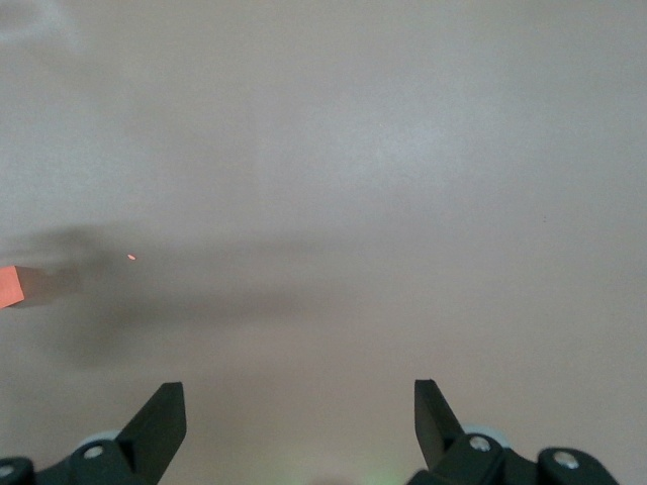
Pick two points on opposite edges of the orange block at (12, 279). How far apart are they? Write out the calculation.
Actual size: about 6.9 cm
Opposite edges: (12, 266), (12, 304)
Size in the image = 304 - 266 = 38 px
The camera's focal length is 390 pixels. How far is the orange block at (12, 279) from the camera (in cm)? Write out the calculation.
Depth = focal length * actual size / size in the image = 390 * 6.9 / 38 = 70.8 cm
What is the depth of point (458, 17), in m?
0.594
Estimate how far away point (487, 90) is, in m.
0.610
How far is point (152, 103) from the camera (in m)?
0.632
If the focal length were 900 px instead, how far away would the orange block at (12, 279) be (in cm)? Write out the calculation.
Depth = focal length * actual size / size in the image = 900 * 6.9 / 38 = 163.4 cm
